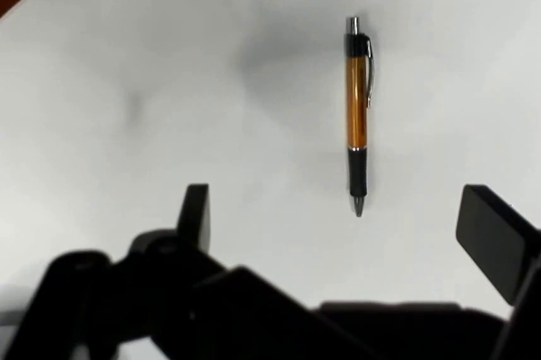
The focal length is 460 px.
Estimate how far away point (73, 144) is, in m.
0.339
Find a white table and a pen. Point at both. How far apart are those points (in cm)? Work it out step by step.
White table: at (52, 135), depth ≈ 33.8 cm
Pen: at (357, 103), depth ≈ 32.4 cm
Offset in the image plane ≈ 22.0 cm
Depth offset = 33.8 − 32.4 = 1.4 cm
Total distance = √(offset in the image plane² + depth offset²) = √(22.0² + 1.4²) = 22.0 cm
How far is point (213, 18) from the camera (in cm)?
31.1
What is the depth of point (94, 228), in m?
0.362
